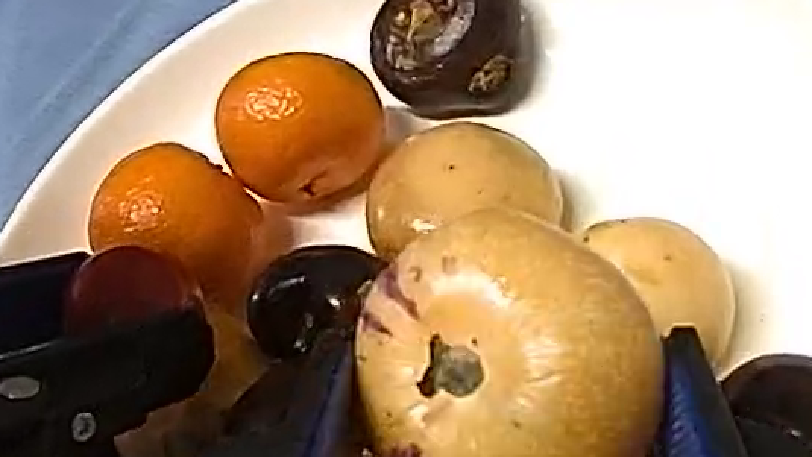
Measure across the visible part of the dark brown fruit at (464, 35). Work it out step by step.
Physical size ≈ 4.4 cm
Opposite edges: (371, 35), (525, 35)
Size in the image = 525 - 371 = 154 px
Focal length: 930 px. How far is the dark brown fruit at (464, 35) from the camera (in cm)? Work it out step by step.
Distance = focal length * physical size / size in the image = 930 * 4.4 / 154 = 26.6 cm
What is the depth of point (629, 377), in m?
0.105
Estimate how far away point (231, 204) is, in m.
0.223
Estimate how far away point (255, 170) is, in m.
0.232
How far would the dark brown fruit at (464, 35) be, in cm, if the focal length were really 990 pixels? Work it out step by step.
Distance = focal length * physical size / size in the image = 990 * 4.4 / 154 = 28.3 cm
